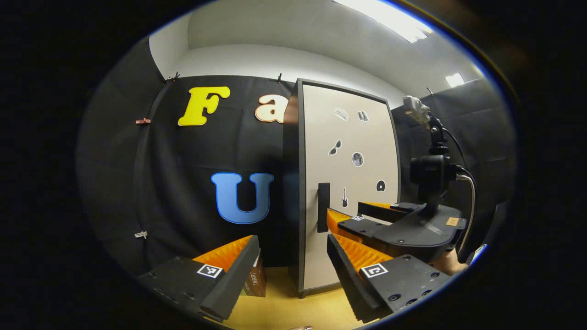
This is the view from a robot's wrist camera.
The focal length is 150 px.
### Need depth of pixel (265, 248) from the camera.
71.7 centimetres.

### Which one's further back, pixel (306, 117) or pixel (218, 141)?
Pixel (218, 141).

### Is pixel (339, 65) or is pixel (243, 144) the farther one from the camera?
Pixel (339, 65).

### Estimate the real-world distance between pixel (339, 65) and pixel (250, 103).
150.4 centimetres.

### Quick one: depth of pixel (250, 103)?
76.8 centimetres.

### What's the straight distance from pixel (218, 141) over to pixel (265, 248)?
72.7 centimetres.

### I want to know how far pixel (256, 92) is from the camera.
79.0 centimetres.

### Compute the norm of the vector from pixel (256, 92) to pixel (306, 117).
61.4 centimetres.

